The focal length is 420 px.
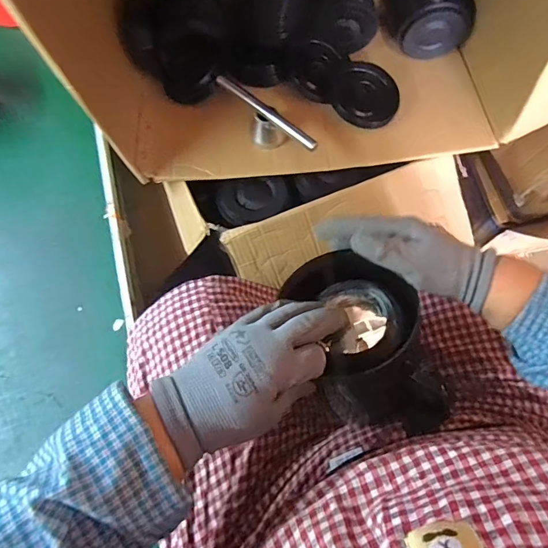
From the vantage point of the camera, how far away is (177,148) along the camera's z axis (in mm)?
700

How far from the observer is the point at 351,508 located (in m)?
0.288

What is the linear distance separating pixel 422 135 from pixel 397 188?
10.5cm

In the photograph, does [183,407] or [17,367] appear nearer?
[183,407]

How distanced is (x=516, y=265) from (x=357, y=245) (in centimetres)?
14.5

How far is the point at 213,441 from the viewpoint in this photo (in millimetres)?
306

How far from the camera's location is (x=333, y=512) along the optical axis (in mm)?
287

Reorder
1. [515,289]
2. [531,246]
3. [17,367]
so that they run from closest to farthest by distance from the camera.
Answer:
[515,289], [17,367], [531,246]

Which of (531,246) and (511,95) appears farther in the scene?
(531,246)

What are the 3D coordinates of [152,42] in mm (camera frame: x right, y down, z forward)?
(-199, -392, 692)

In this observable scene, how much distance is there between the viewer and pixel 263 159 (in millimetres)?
699

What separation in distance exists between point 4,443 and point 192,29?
647 millimetres

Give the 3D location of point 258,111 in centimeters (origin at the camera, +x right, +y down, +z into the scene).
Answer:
(-2.0, -26.0, 64.6)

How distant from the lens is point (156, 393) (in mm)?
312

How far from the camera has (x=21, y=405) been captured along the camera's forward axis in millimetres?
567

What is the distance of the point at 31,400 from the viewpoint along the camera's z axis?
0.567m

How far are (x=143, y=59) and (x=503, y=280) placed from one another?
2.176ft

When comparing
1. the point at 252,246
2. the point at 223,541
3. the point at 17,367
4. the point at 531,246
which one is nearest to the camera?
the point at 223,541

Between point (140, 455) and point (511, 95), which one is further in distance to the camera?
point (511, 95)

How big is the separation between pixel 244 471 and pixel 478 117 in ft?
2.100

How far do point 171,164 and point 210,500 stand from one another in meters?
0.476

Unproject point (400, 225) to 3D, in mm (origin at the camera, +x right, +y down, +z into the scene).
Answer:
(118, -46, 370)

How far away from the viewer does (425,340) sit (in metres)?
0.474
